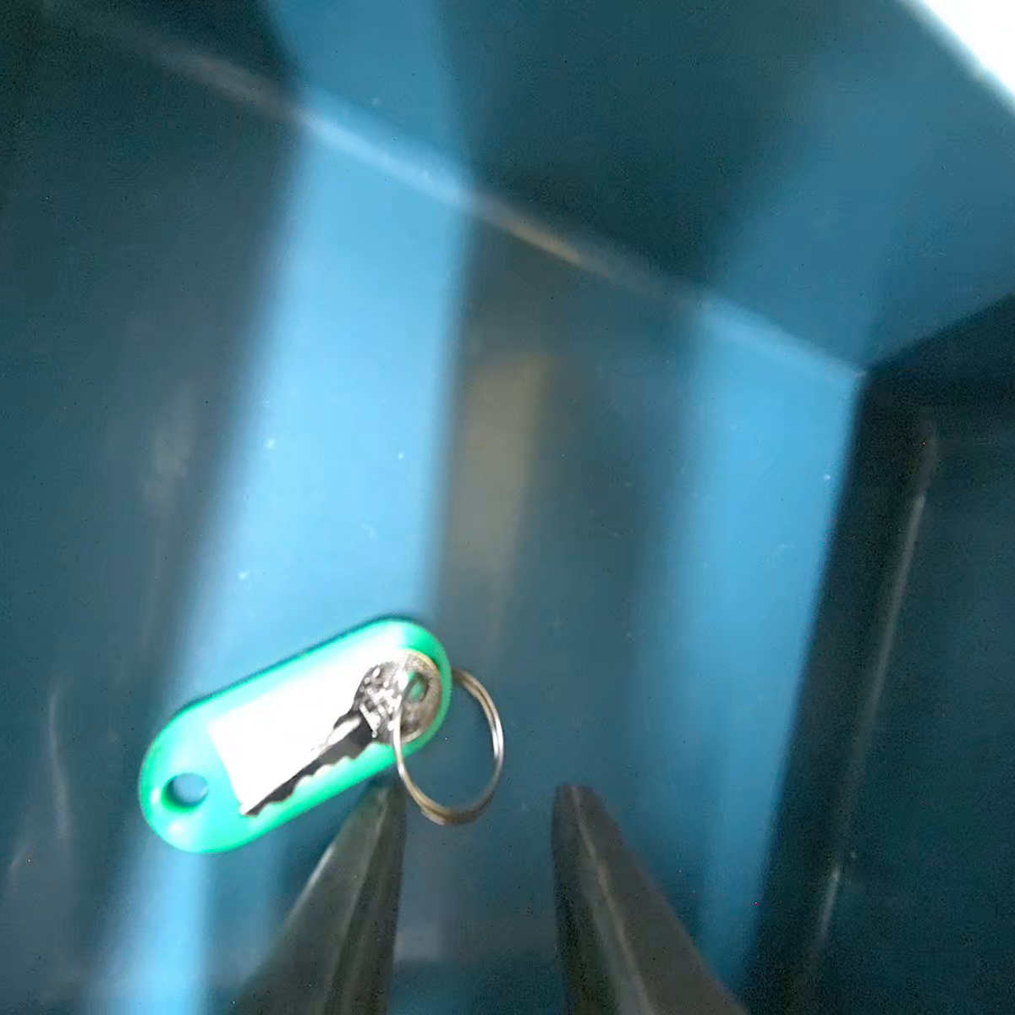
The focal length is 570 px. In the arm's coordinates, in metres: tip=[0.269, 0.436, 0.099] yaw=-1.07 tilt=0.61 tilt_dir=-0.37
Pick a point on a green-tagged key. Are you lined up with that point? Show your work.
Green-tagged key: pixel (287, 737)
Spot straight below the gripper: (455, 814)
Gap right in the image ≈ -0.028 m
Gap up in the image ≈ 0.018 m
Image right, in the arm's axes = (cos(yaw), sin(yaw)) = (cos(-1.07), sin(-1.07)) = (0.480, -0.877)
Image up, in the arm's axes = (-sin(yaw), cos(yaw)) = (0.877, 0.480)
Move = gap right · image right + gap up · image up = -0.028 · (0.480, -0.877) + 0.018 · (0.877, 0.480) = (0.002, 0.033) m
Goal = tip + move = (0.269, 0.436) + (0.002, 0.033) = (0.271, 0.469) m
Length of the move = √(0.002² + 0.033²) = 0.033 m
Lined up (within 0.02 m)? 0.033 ≥ 0.02, so no
